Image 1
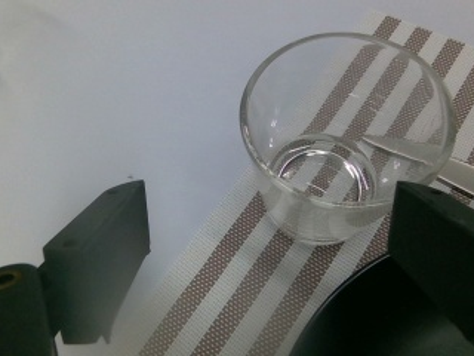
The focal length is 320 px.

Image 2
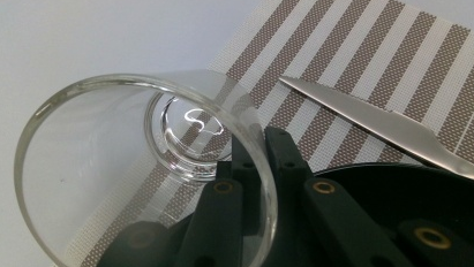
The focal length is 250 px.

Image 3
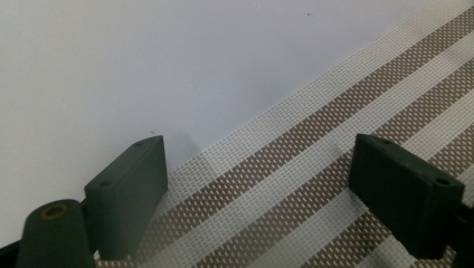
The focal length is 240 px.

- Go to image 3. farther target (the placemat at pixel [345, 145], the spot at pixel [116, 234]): placemat at pixel [345, 145]
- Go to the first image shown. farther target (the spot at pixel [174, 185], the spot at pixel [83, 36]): spot at pixel [83, 36]
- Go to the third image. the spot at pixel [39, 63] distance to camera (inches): 5.1
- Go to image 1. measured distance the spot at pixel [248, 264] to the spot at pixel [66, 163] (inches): 5.6
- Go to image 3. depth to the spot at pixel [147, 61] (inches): 5.1
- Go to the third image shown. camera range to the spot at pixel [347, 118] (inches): 4.5
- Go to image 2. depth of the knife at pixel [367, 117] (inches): 6.3
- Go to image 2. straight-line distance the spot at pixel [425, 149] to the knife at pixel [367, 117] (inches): 1.5
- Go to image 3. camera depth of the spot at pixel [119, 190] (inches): 2.4
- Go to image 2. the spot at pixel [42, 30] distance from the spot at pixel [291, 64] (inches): 8.2
